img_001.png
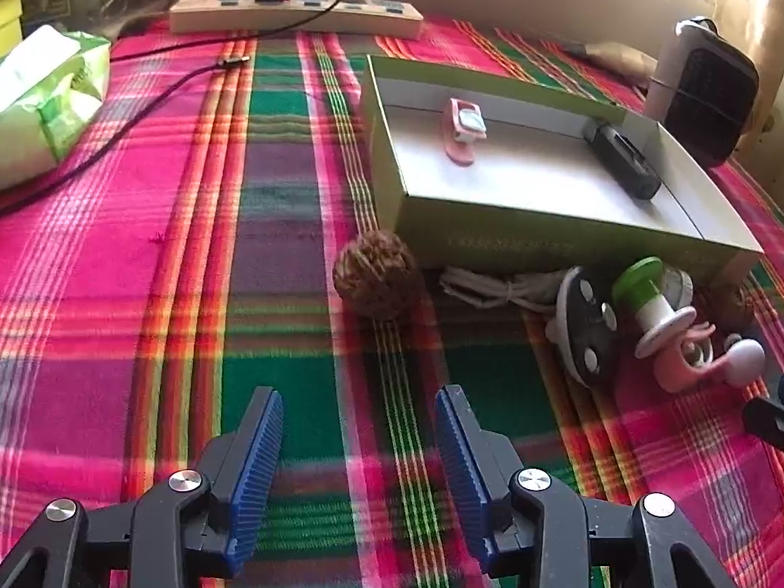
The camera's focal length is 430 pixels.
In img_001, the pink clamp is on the right.
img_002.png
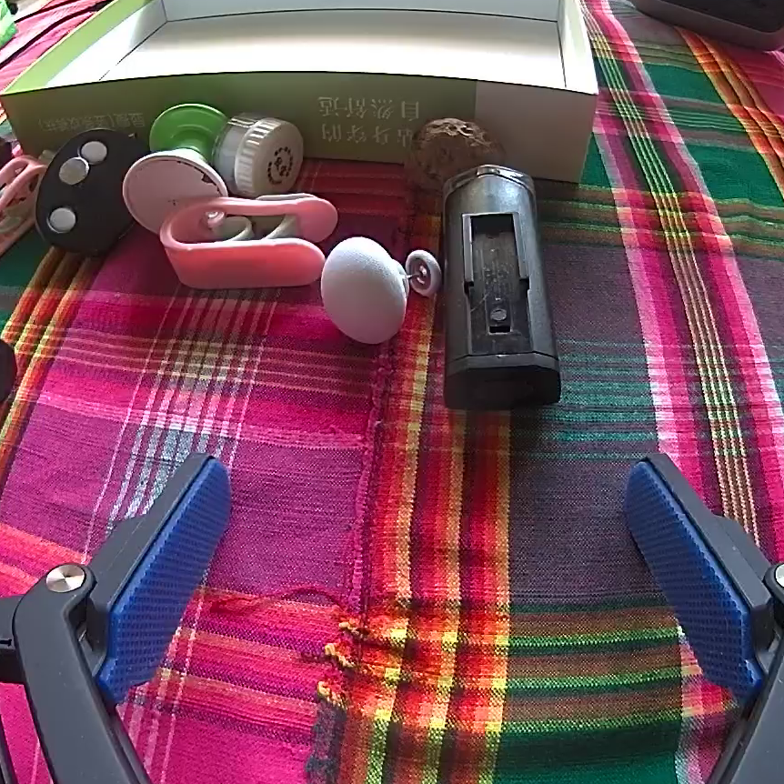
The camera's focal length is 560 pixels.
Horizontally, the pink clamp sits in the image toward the left.
